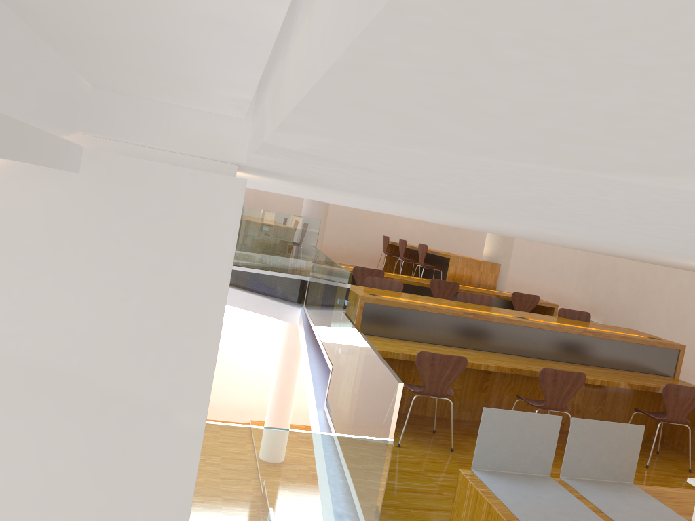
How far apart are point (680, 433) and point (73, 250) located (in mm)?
5706

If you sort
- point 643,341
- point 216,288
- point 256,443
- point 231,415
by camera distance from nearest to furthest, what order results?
point 216,288 < point 256,443 < point 643,341 < point 231,415

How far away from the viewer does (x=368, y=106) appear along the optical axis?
1.36ft

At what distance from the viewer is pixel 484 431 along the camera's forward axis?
3091 mm

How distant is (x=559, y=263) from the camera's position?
33.7 feet

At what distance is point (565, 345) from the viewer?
5340 millimetres

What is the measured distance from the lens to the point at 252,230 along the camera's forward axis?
303 inches

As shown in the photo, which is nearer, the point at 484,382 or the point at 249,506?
the point at 249,506

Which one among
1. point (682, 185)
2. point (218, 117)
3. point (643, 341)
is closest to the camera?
point (682, 185)

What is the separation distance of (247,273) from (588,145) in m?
7.71

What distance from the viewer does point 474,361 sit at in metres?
4.62

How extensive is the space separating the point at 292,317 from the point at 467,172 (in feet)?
24.1

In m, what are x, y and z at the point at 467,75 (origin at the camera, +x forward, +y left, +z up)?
(0.29, -0.06, 0.09)

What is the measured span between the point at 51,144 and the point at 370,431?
2657 mm

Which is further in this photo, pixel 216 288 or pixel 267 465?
pixel 267 465

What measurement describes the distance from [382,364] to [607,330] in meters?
3.38

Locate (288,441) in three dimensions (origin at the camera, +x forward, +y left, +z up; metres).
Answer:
(2.76, 0.27, -0.83)

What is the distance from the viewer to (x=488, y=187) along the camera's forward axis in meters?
0.81

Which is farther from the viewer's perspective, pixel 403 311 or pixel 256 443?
pixel 403 311

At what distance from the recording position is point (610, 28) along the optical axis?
0.67 ft

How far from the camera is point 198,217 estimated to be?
1.23 metres

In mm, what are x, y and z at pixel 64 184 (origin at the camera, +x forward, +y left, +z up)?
(1167, 549, 148)

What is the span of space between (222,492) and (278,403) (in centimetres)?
730
